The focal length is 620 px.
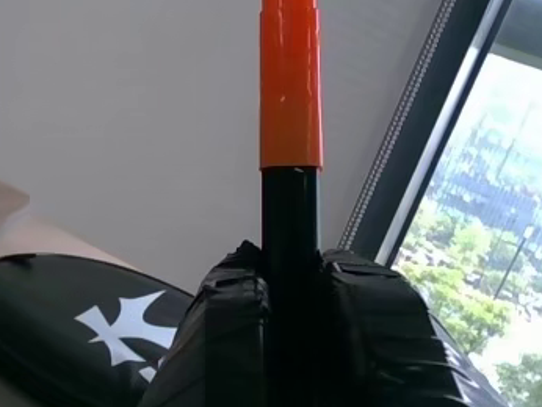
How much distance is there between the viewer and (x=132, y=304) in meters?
0.417

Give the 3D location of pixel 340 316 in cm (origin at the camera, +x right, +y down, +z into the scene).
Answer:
(0.8, 1.4, 7.6)

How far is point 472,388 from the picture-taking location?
0.063 metres

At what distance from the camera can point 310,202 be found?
0.317 ft

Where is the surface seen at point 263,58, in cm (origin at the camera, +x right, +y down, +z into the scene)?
(-0.1, -2.4, 10.2)

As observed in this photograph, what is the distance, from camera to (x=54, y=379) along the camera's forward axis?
0.314 m

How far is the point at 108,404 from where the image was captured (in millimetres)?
304

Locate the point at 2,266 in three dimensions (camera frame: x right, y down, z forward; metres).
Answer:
(-0.185, 0.044, 0.410)

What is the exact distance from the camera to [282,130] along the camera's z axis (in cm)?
9.8

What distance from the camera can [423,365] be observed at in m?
0.064

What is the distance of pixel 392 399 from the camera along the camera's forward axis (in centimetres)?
6.0

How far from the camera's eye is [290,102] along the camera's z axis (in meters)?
0.099
